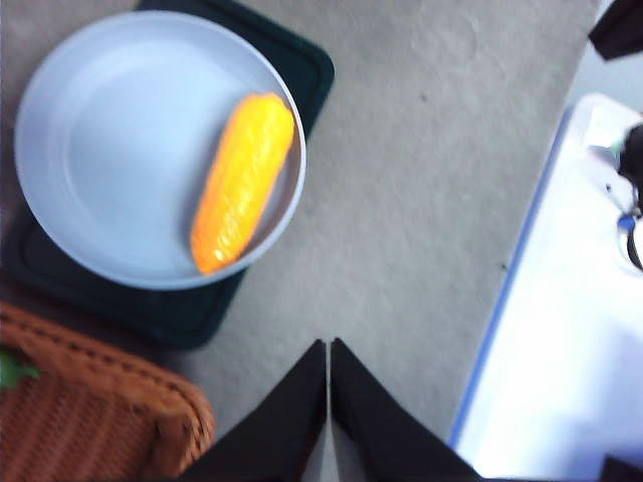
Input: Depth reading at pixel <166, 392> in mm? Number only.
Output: 285
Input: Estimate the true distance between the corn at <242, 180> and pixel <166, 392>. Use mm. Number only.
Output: 152
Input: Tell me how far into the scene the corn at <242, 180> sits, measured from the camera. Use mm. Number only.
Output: 335
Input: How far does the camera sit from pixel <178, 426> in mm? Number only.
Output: 302
